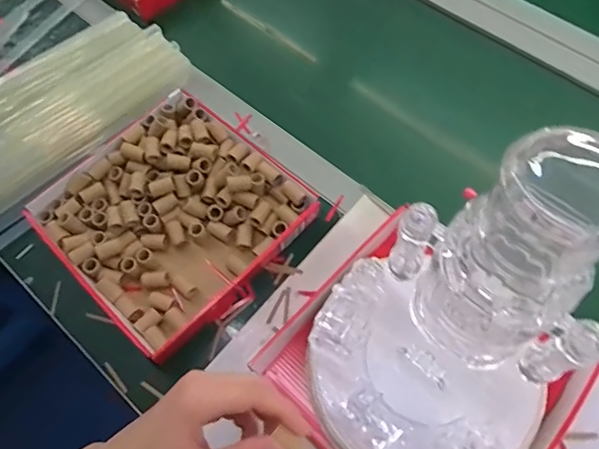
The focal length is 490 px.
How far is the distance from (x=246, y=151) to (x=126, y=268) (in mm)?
186

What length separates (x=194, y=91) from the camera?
68.6 cm

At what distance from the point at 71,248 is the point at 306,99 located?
63.8 centimetres

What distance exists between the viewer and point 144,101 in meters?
0.652

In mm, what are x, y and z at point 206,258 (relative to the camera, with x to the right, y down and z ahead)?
(-105, 38, 559)

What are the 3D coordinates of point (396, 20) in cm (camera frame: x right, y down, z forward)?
(19.7, -41.5, 100.4)

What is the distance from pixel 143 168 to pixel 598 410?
530mm

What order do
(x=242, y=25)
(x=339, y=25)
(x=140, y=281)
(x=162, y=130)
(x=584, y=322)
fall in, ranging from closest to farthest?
(x=584, y=322) < (x=140, y=281) < (x=162, y=130) < (x=242, y=25) < (x=339, y=25)

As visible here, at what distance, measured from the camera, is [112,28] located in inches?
25.94

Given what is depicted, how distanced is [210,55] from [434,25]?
1.549 ft

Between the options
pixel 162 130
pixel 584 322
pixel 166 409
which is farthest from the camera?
pixel 162 130

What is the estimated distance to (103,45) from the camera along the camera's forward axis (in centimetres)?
65.2

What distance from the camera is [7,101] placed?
623 millimetres

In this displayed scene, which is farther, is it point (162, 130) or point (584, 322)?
point (162, 130)

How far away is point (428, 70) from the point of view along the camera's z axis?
1067mm

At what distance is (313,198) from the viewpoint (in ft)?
1.775

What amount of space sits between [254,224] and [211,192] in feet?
0.204

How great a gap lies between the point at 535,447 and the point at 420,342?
128mm

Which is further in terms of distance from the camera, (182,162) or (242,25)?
(242,25)

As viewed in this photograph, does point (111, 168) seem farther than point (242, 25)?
No

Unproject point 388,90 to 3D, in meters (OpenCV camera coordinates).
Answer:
(0.197, -0.296, 1.092)

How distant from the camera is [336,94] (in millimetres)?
1074

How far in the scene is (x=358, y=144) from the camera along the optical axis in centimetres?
113.0
